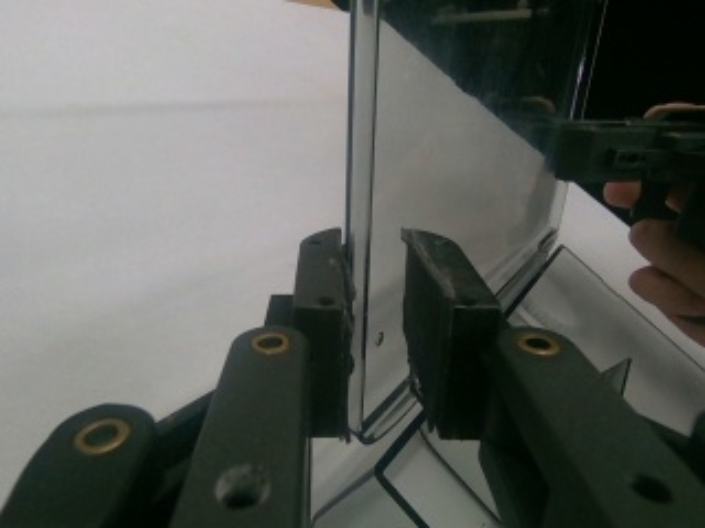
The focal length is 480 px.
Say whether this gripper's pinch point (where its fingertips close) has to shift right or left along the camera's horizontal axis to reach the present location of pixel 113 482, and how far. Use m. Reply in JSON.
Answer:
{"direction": "left", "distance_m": 0.029}

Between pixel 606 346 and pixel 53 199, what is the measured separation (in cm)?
29.5

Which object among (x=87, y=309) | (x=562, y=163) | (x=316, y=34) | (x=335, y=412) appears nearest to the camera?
(x=335, y=412)

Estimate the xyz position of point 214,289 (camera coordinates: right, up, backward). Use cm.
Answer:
(-5.0, -0.9, -17.0)

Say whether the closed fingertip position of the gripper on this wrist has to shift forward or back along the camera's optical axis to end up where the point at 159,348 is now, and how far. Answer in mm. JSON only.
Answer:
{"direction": "forward", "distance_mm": 31}

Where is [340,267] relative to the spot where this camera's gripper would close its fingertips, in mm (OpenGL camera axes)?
(-6, 1, 19)

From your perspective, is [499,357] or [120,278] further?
[120,278]

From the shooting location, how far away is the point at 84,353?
0.13 metres

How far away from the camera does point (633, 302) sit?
357mm

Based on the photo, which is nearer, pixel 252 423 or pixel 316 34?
pixel 252 423

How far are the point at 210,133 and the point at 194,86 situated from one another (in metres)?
0.04

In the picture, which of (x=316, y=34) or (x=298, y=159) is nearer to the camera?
(x=298, y=159)

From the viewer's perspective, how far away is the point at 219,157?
0.23 m

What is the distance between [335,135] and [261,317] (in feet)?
0.56

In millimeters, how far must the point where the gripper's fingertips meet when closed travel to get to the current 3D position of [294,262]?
94

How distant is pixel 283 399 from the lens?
0.06 meters

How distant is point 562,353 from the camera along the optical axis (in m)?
0.07

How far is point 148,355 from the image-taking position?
0.456 feet

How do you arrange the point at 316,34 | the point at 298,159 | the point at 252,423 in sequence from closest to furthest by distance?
the point at 252,423
the point at 298,159
the point at 316,34

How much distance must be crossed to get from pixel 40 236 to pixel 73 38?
13.8 cm

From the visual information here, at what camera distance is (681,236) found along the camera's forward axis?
0.26 metres

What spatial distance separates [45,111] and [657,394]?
0.34 m

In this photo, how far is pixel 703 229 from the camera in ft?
0.82

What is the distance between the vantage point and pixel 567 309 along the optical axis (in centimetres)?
30.0

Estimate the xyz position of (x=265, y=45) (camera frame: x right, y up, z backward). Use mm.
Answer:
(-63, 159, -343)

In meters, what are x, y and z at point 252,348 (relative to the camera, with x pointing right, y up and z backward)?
(-0.015, -0.013, -0.071)
